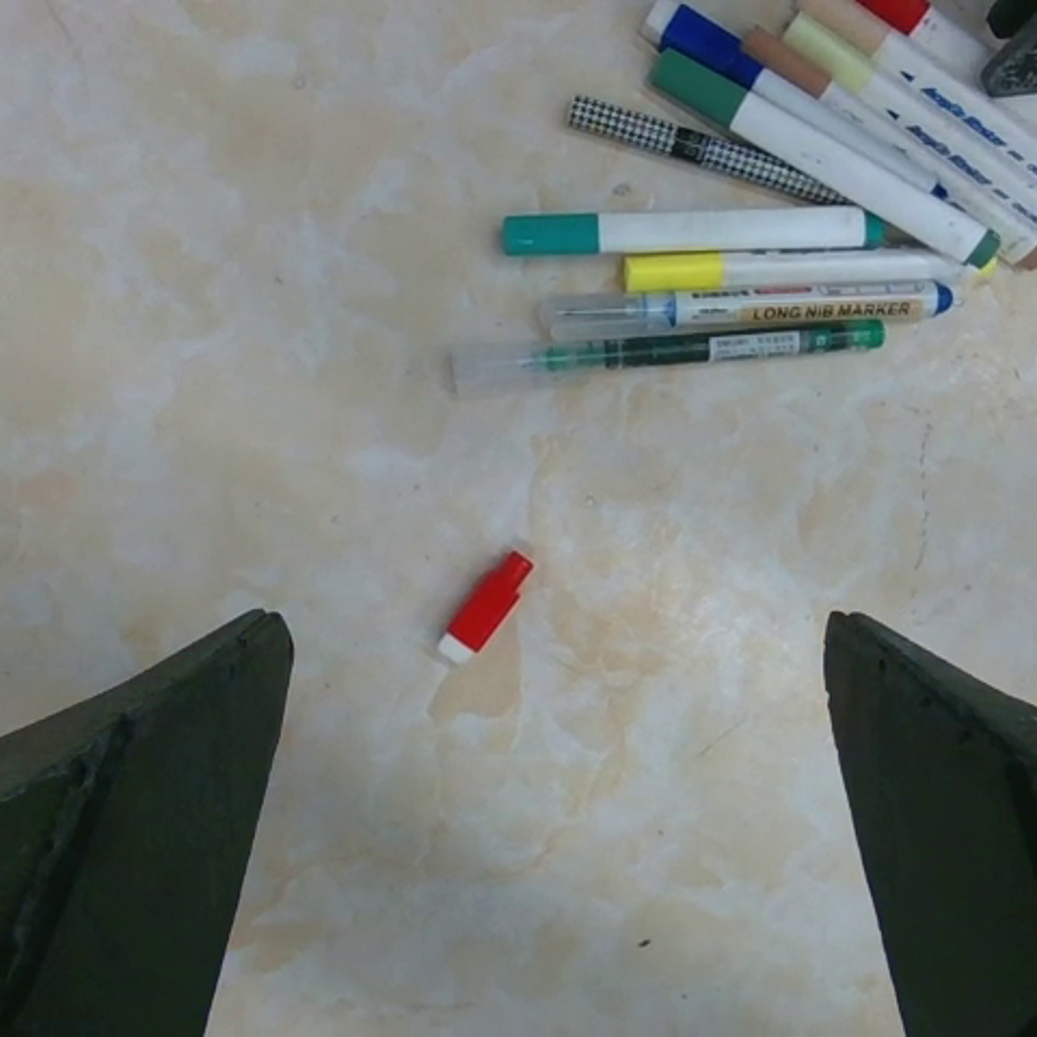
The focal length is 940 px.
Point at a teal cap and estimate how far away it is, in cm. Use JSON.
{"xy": [547, 232], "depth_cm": 29.4}
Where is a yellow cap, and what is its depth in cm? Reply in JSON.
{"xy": [681, 271], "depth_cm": 29.7}
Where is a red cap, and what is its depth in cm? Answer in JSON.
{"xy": [489, 603], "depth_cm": 30.0}
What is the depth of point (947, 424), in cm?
31.6
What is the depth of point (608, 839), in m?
0.316
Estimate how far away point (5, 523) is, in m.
0.300
